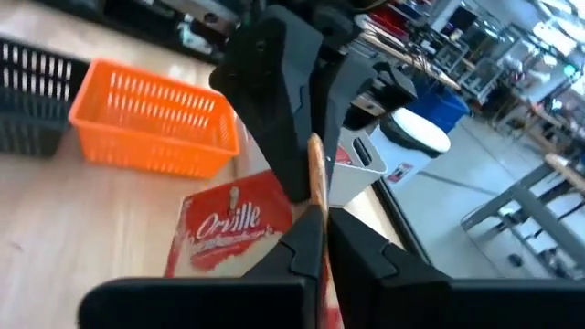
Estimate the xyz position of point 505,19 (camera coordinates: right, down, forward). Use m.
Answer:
(3.148, -2.173, 4.330)

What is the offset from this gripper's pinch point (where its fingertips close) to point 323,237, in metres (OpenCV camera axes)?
(-0.002, 0.001, -0.027)

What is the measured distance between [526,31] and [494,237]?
3544mm

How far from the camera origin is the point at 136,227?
260 millimetres

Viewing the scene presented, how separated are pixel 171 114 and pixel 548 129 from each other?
5648 millimetres

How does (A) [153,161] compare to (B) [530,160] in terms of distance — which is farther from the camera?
(B) [530,160]

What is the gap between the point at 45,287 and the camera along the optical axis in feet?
0.654

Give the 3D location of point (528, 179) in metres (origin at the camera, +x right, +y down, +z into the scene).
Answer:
(1.725, 0.100, 2.142)

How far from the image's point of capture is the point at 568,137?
4175 mm

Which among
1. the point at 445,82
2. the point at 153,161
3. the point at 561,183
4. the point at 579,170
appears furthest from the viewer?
the point at 445,82

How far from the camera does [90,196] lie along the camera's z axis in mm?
258

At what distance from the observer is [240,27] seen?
143 mm

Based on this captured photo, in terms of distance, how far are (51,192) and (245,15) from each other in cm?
22.7

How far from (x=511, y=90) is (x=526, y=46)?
642 millimetres

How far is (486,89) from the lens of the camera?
15.684 ft

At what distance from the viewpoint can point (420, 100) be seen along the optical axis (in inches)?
111.31

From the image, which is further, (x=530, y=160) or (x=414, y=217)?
(x=530, y=160)

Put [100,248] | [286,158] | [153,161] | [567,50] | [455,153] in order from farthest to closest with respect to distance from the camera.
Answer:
1. [567,50]
2. [455,153]
3. [153,161]
4. [100,248]
5. [286,158]

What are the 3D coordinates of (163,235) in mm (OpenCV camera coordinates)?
(-119, 63, 266)

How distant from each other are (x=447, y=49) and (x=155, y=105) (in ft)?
17.591

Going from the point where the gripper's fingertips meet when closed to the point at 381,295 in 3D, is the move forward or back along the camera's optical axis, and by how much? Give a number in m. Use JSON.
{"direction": "back", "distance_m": 0.054}

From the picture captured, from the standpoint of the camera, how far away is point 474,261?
212.7cm

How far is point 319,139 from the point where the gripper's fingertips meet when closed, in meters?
0.035

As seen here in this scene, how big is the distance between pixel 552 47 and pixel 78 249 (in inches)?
227.97

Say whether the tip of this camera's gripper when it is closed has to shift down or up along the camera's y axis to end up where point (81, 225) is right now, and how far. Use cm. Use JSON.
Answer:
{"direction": "down", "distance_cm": 3.0}

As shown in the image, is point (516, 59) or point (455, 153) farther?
point (516, 59)

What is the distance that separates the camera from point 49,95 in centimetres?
30.5
